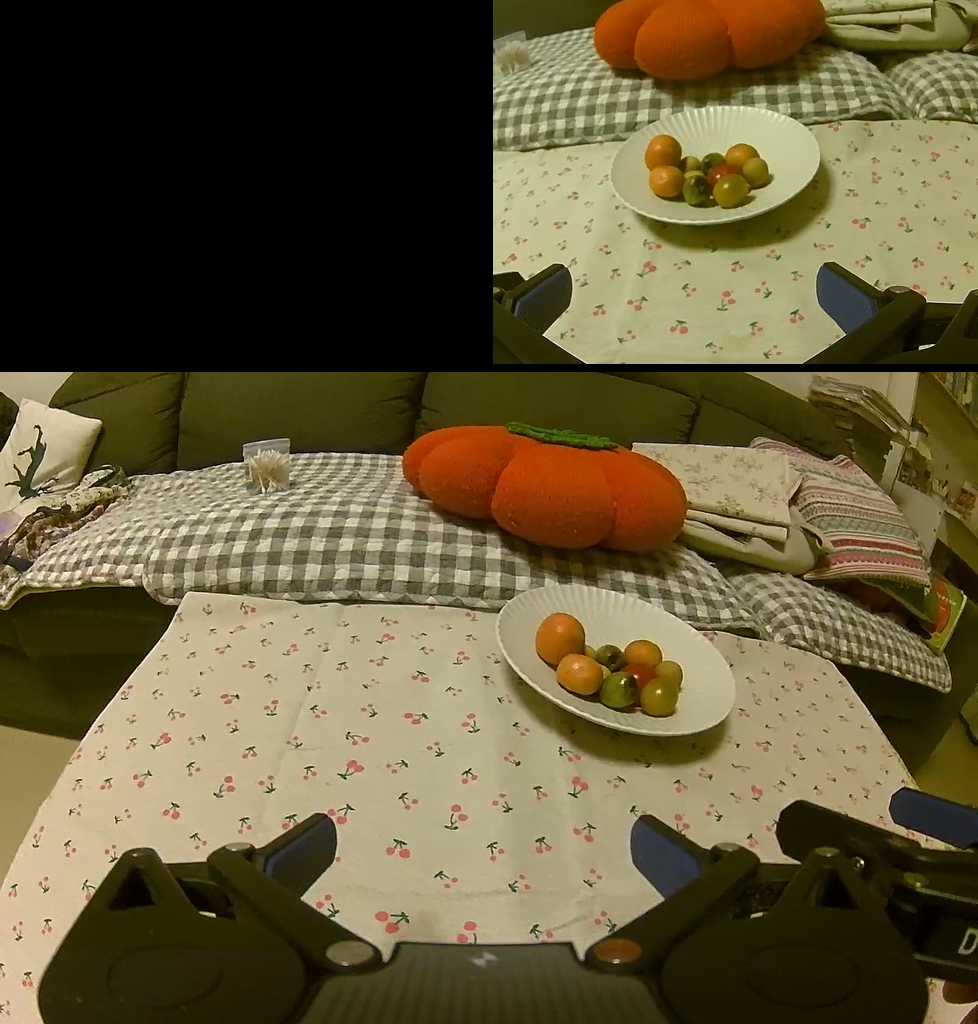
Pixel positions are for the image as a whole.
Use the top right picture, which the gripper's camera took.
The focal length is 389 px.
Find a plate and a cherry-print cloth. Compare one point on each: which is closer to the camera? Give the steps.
Plate: pixel (790, 148), depth ≈ 39.3 cm
Cherry-print cloth: pixel (927, 210), depth ≈ 32.1 cm
Depths: 32.1 < 39.3
Answer: cherry-print cloth
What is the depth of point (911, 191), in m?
0.347
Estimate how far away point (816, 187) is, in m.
0.381
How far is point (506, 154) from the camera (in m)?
0.530
